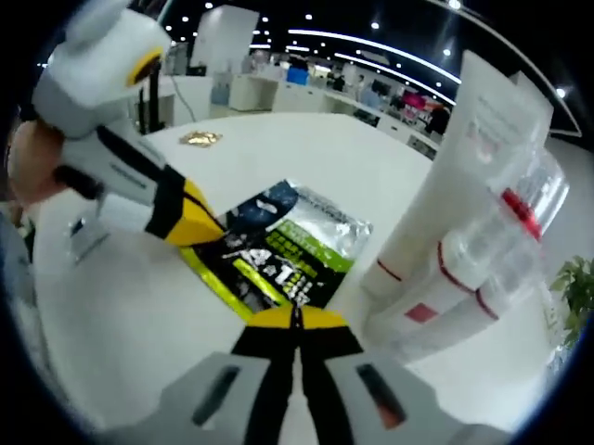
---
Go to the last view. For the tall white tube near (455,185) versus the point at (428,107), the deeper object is the point at (428,107).
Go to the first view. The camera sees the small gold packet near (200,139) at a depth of 28 cm.
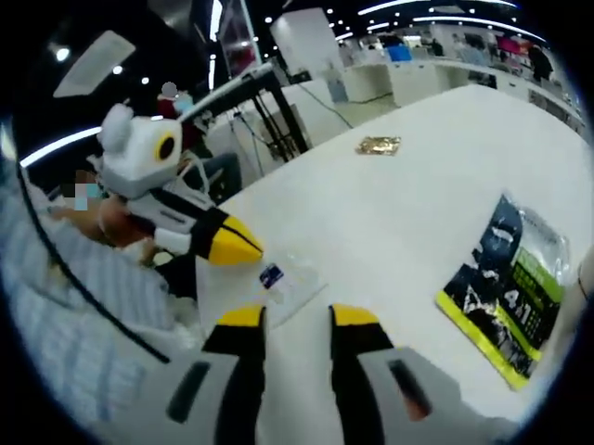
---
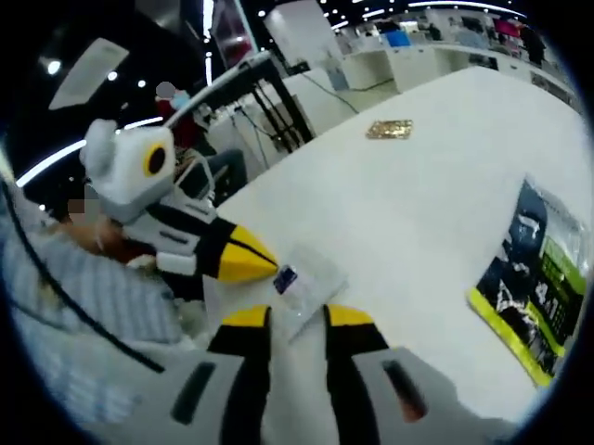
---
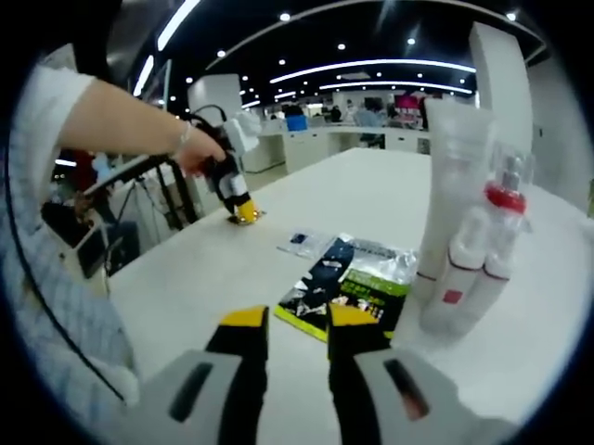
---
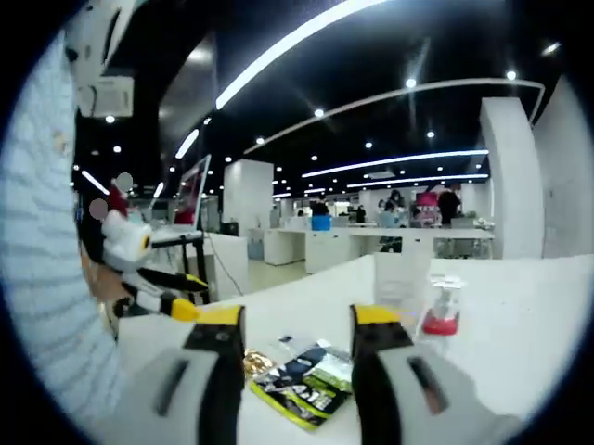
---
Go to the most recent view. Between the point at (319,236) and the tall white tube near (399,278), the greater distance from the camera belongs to the point at (319,236).
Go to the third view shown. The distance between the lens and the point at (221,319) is 16 cm.
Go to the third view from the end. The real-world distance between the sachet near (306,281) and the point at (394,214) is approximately 9 cm.
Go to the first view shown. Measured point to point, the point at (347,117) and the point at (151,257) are 96 cm apart.
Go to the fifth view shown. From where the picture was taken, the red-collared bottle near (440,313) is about 12 cm away.
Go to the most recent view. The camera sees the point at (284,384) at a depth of 19 cm.
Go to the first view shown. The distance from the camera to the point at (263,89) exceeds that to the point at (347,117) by 214 cm.
